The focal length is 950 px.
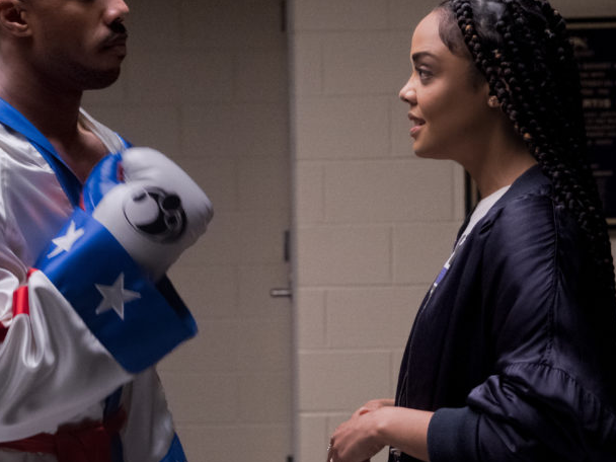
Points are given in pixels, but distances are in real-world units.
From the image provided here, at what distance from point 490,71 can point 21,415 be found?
710 millimetres

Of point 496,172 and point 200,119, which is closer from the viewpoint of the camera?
point 496,172

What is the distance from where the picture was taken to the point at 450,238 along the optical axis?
9.82 feet

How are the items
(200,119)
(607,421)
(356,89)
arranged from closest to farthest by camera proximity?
(607,421) → (356,89) → (200,119)

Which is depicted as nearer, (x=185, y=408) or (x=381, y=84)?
(x=381, y=84)

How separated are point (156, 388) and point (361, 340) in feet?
5.32

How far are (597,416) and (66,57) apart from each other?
2.61ft

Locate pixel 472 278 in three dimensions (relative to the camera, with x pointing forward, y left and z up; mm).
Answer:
(1195, -205, -59)

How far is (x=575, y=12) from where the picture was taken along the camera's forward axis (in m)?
2.98

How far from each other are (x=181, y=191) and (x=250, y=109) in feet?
8.69

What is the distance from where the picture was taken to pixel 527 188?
120 cm

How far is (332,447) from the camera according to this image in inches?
51.0

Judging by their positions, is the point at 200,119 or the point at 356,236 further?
the point at 200,119

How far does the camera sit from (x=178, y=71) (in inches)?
147

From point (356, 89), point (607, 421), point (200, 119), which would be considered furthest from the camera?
point (200, 119)

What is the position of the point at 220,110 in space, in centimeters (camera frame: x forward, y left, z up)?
(373, 35, 47)

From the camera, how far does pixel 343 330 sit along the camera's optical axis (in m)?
3.00

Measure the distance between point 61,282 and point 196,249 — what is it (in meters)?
2.69

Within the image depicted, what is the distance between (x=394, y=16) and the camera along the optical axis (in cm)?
295

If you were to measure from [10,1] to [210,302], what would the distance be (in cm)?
259

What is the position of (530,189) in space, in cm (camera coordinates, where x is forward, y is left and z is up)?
(120, -28, 5)

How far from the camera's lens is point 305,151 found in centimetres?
296

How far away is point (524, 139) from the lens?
1242mm
